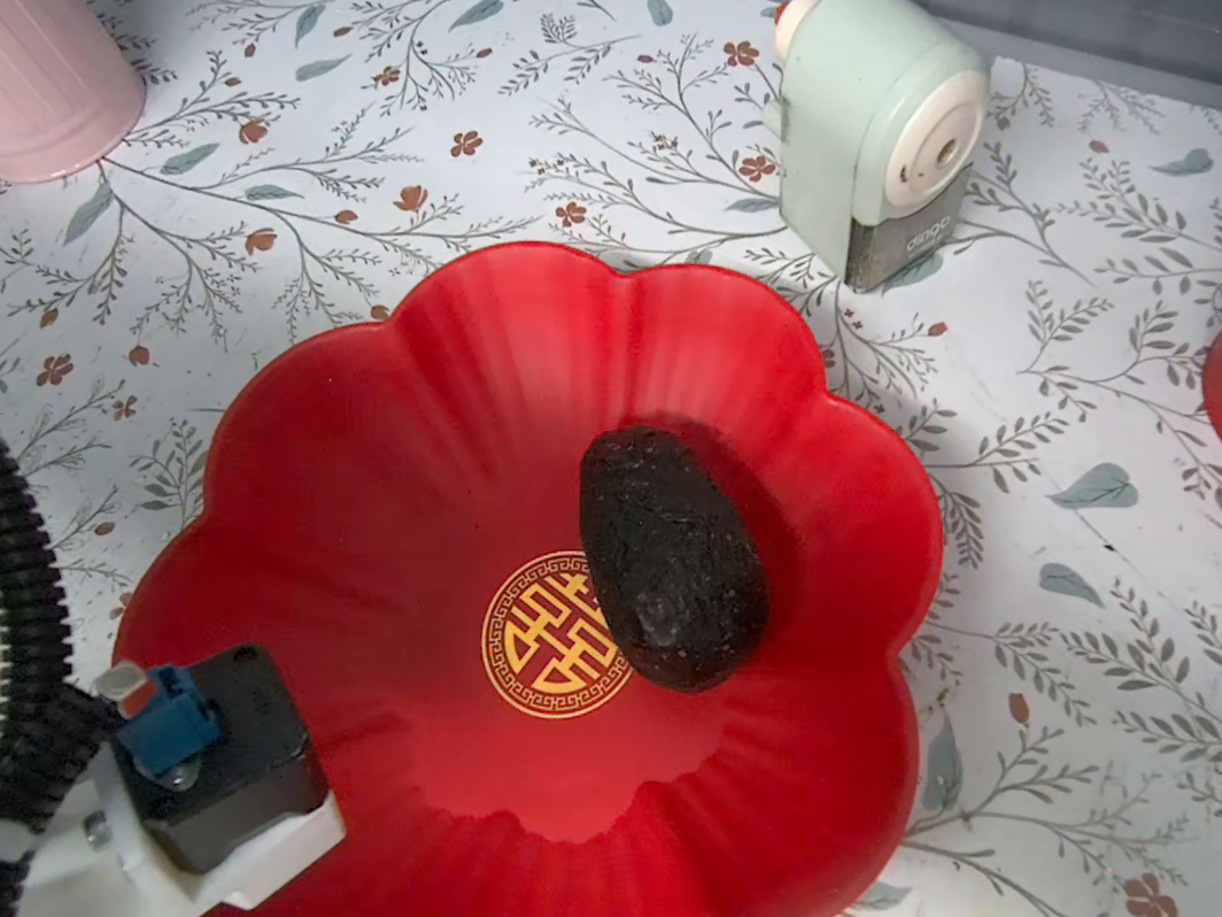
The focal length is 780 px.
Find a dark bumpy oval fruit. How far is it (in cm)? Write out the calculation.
Pixel: (670, 556)
Edge pixels: (622, 431), (719, 683)
Span in pixels = sqrt((719 - 622)^2 + (683 - 431)^2) = 270 px
Real span ≈ 8.5 cm
Distance from the camera = focal length * real span / span in pixels = 780 * 8.5 / 270 = 24.6 cm
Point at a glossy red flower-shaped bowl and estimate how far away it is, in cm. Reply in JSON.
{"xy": [543, 915], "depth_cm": 23.3}
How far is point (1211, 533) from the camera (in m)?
0.280
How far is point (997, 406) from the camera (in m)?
0.307
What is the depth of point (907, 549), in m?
0.235
